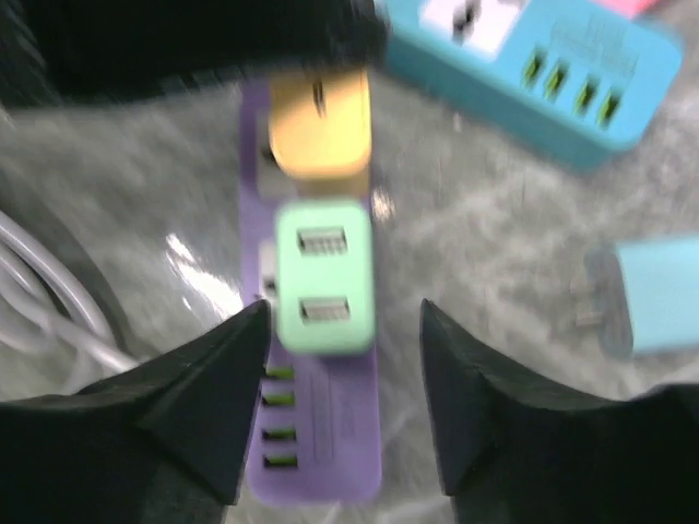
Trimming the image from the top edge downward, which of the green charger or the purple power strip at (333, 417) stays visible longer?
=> the purple power strip
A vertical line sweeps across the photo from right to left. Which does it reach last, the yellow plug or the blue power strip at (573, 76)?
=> the yellow plug
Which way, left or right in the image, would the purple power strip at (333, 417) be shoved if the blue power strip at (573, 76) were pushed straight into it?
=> left
